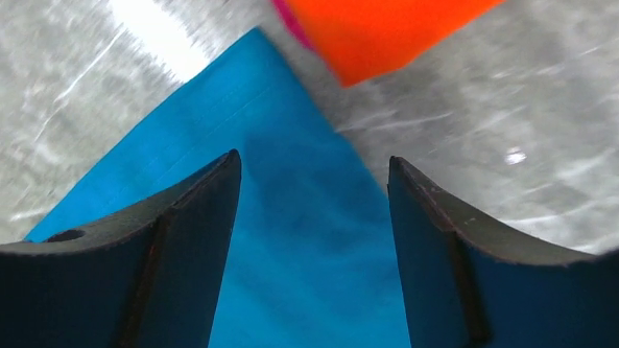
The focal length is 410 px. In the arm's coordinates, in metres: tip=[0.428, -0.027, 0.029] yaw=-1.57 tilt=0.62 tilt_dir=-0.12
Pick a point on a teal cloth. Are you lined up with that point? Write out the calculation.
Teal cloth: at (311, 295)
Where the gripper would land if it went straight down: (311, 151)
Gap right in the picture ≈ 0.000 m
Gap up in the picture ≈ -0.070 m
Picture right, in the arm's axes = (cos(yaw), sin(yaw)) = (cos(-1.57), sin(-1.57)) = (0.001, -1.000)
Picture up, in the arm's axes = (-sin(yaw), cos(yaw)) = (1.000, 0.001)
Move = gap right × picture right + gap up × picture up = 0.000 × (0.001, -1.000) + (-0.070) × (1.000, 0.001) = (-0.070, 0.000) m
Target = tip + move = (0.428, -0.027) + (-0.070, 0.000) = (0.358, -0.027) m
Length of the move = √((-0.070)² + 0.000²) = 0.070 m
Lined up (within 0.02 m)? 0.070 ≥ 0.02, so no
